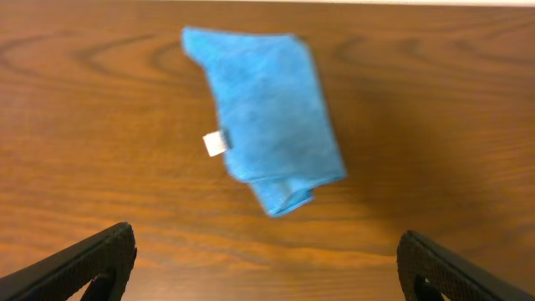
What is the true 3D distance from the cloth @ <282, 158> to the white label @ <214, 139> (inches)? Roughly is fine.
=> Approximately 3in.
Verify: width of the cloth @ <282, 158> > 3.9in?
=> yes
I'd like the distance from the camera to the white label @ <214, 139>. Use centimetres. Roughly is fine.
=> It's roughly 31cm from the lens.
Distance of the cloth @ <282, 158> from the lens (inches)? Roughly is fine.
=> Somewhere near 12in.
